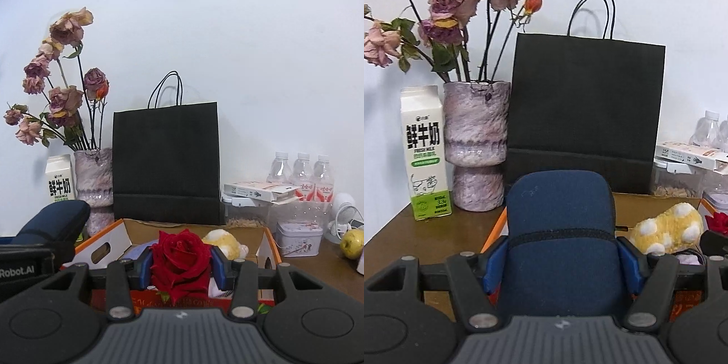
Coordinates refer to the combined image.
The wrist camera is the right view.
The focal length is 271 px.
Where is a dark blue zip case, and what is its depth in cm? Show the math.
Position in the image: (560, 223)
Edges: (508, 244), (617, 242)
Apparent span = sqrt((617 - 508)^2 + (244 - 242)^2) = 109 px
True span: about 5.5 cm
Distance = focal length * true span / apparent span = 271 * 5.5 / 109 = 13.7 cm
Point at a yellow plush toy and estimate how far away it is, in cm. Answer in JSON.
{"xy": [667, 226], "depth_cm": 31.2}
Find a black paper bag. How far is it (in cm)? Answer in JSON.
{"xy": [585, 111], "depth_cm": 43.5}
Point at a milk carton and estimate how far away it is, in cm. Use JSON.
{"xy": [425, 150], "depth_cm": 41.2}
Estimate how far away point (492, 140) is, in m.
0.449
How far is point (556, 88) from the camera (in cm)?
42.7
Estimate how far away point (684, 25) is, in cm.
47.6
